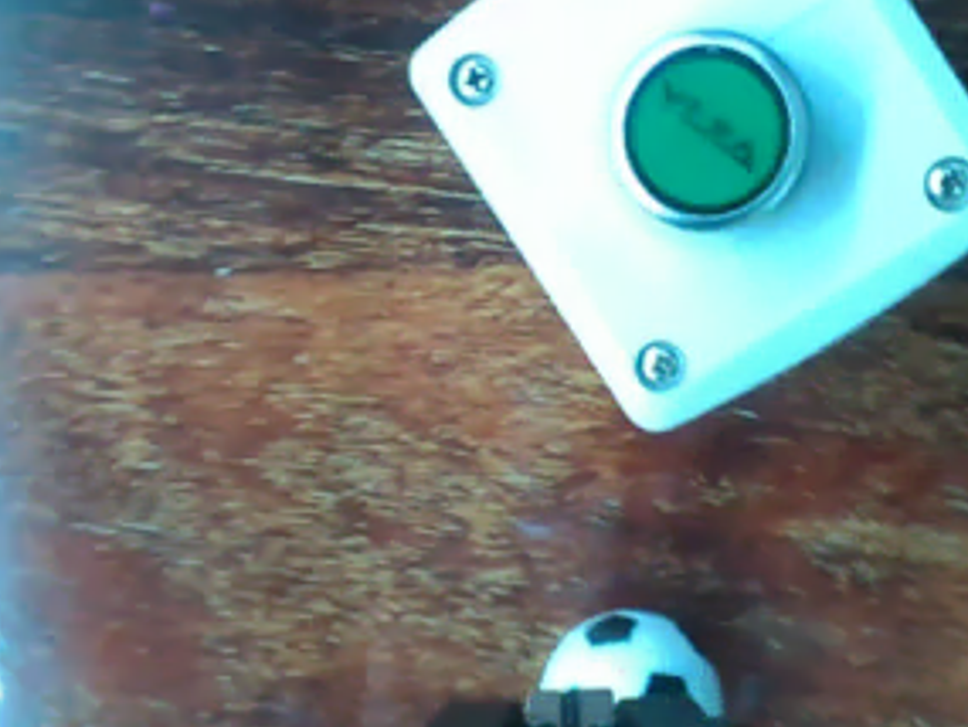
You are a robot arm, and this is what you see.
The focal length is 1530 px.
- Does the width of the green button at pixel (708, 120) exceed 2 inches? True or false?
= false
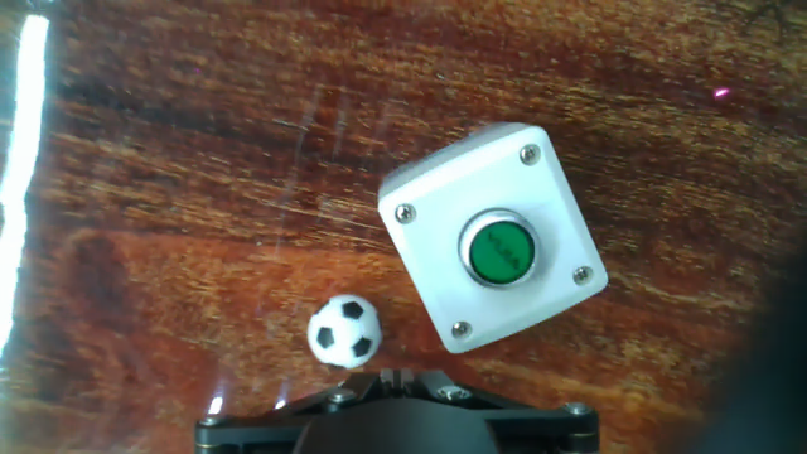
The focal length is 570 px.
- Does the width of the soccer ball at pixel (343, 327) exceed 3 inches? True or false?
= false
